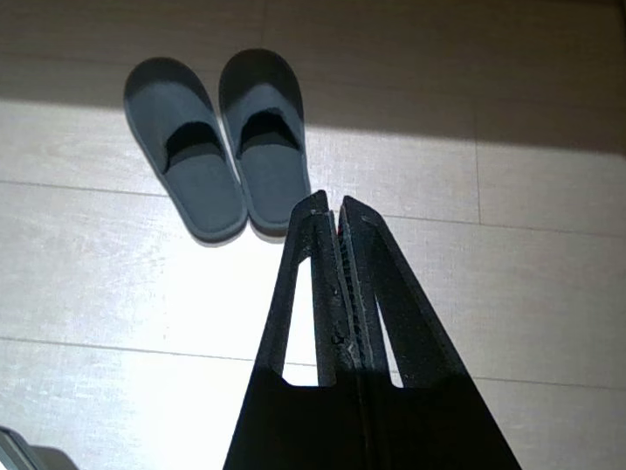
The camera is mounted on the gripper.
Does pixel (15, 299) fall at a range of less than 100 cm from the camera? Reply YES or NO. YES.
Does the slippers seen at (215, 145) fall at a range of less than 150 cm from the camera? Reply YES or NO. YES.
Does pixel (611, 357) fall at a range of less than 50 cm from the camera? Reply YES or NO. NO.
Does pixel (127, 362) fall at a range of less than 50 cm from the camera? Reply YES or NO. NO.
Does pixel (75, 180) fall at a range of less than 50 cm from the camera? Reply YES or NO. NO.
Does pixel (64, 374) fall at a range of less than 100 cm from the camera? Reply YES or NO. YES.
